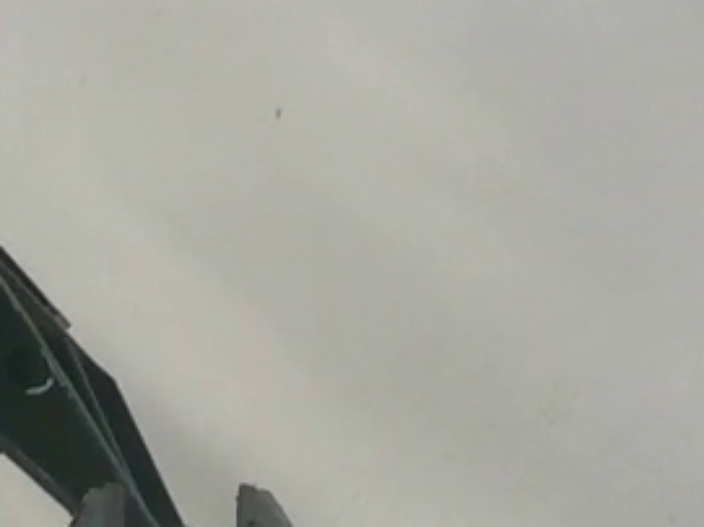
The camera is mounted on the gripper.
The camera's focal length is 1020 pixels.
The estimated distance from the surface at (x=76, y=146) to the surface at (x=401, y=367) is 24 centimeters.
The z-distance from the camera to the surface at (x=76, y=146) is 60 centimeters.
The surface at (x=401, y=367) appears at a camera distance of 50 centimeters.
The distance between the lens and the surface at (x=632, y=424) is 47 centimeters.
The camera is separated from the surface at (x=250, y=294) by 53 centimeters.
